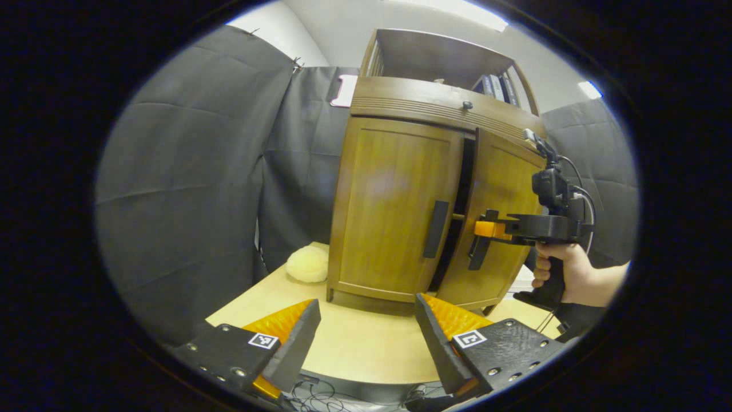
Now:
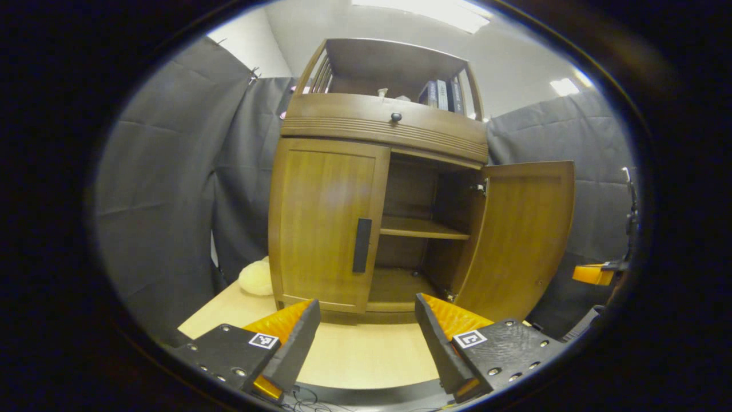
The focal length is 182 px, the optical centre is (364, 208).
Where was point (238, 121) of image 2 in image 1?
[287, 106]
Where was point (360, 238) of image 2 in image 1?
[435, 221]
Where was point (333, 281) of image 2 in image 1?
[397, 268]
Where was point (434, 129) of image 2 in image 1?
[500, 119]
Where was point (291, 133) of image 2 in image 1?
[363, 113]
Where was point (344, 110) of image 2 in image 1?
[414, 94]
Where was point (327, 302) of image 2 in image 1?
[387, 291]
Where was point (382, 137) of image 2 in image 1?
[455, 122]
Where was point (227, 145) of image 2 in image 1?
[276, 130]
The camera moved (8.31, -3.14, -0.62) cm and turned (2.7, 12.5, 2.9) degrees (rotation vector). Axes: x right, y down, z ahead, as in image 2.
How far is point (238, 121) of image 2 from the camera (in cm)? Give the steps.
Match in image 1: (287, 106)
Lens distortion: too large to triangulate
Depth by eye ~ 81.4 cm
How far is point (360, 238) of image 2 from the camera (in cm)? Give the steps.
Match in image 1: (435, 221)
Lens distortion: small
Corrected for the turn = (435, 221) rotated by (-2.7, -12.5, -2.9) degrees = (393, 226)
Disparity in x = 393 - 360 = 33 px
Pixels from centre = 393 - 364 = 29 px
Depth = (focal length * move right - pixels from centre * move ahead) / disparity = (182 * 8.31 - 29 * (-0.62)) / 33 = (1512.42 - (-17.98)) / 33 = 1530.4 / 33 = 46.4 cm
